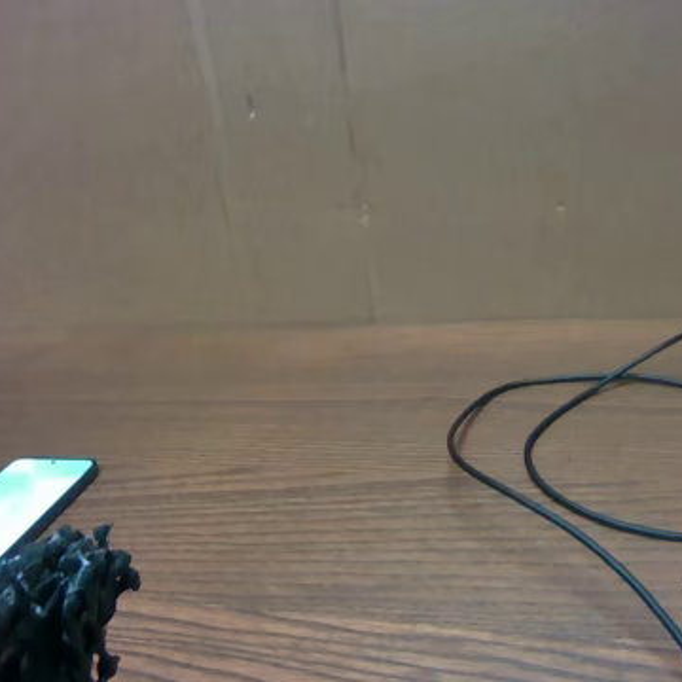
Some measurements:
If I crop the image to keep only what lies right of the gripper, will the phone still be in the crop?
no
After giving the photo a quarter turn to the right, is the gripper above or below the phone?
below
